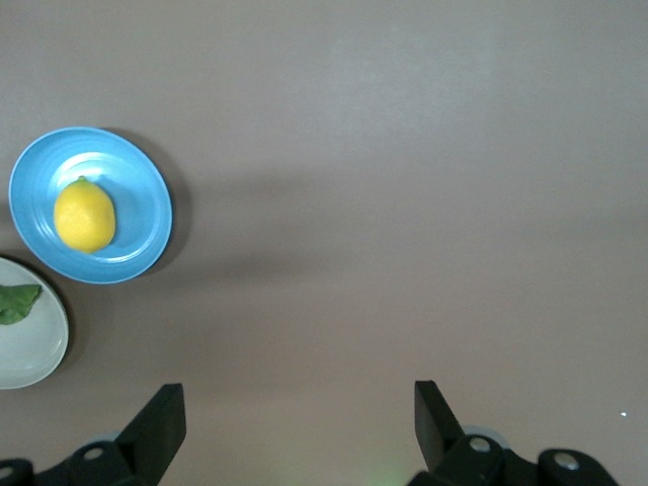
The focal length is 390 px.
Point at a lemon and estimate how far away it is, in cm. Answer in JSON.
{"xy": [84, 210], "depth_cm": 45.0}
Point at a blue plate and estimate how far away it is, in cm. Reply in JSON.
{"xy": [66, 154], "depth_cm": 48.2}
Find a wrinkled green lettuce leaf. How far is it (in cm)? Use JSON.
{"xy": [18, 298], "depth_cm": 51.3}
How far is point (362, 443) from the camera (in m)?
0.62
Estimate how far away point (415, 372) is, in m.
0.58
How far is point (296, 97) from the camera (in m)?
0.48
